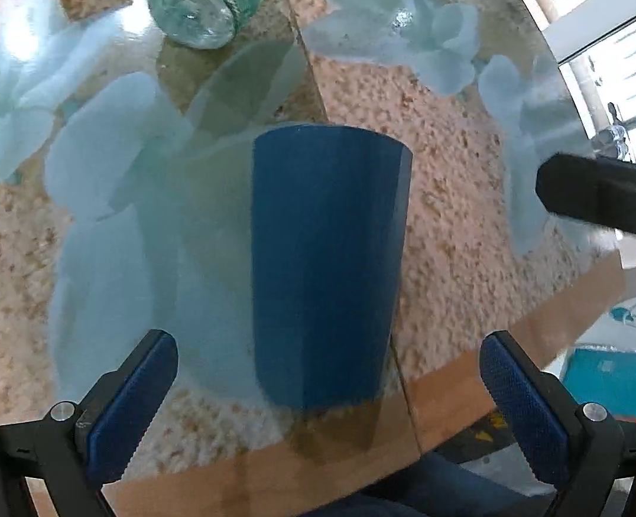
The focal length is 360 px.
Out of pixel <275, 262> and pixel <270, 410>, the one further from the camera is pixel <270, 410>.
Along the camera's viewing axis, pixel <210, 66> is 19.4cm out.
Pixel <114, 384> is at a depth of 8.0cm.
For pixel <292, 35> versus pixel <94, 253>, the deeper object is pixel <292, 35>.
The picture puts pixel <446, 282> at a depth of 23.1cm.
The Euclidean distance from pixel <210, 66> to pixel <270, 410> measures 20.6cm.
